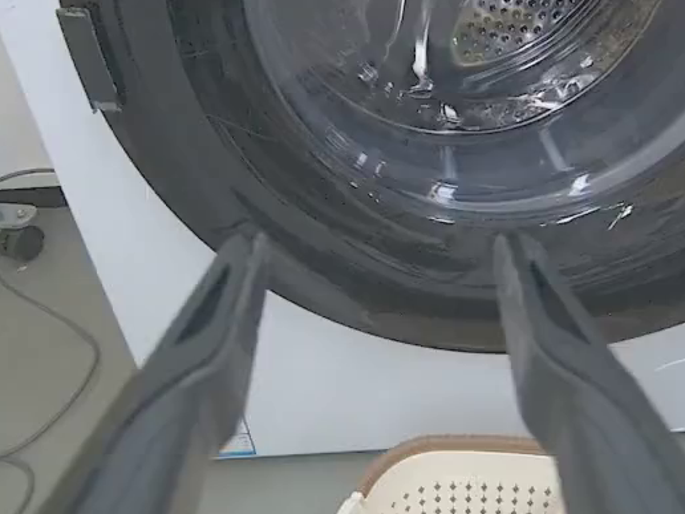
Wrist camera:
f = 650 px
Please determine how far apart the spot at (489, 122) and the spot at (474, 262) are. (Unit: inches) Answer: 4
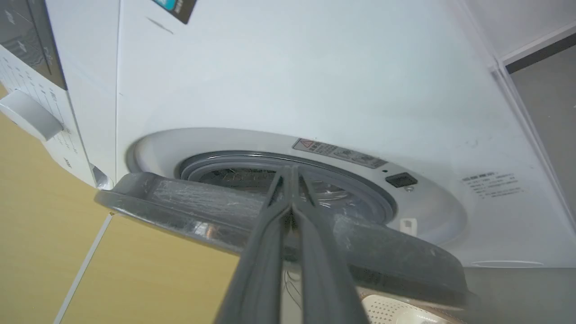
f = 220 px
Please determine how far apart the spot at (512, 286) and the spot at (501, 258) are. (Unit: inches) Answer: 8
